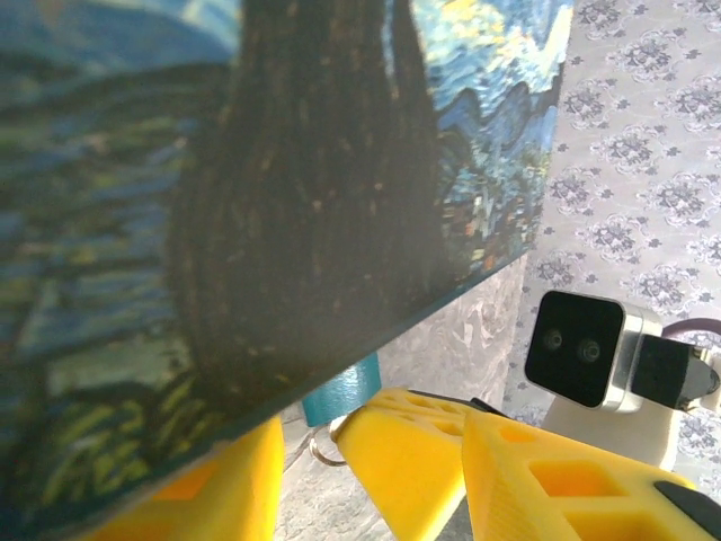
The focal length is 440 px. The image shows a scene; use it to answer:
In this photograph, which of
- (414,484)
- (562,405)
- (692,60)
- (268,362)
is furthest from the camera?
(692,60)

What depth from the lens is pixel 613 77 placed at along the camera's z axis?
0.577 m

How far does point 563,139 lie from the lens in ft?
2.006

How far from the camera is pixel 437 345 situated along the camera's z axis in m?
0.321

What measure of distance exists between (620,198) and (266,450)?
0.629 metres

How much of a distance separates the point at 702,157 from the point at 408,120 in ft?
2.082

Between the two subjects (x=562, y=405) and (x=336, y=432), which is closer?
(x=336, y=432)

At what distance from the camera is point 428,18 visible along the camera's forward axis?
0.201ft

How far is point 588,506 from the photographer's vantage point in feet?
0.189

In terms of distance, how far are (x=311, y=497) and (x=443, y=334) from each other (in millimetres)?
161

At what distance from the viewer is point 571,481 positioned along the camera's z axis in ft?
0.234

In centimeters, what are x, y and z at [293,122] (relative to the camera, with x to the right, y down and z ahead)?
(-0.8, -1.6, 4.6)

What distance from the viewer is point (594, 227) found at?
1.967 ft

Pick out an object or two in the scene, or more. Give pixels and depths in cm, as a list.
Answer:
- padlock (344,389): 11.7 cm

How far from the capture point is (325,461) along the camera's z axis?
203 mm

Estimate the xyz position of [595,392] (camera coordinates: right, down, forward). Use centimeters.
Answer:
(8.4, 4.4, 16.0)

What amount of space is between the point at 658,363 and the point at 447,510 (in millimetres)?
95

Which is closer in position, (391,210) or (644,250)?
(391,210)
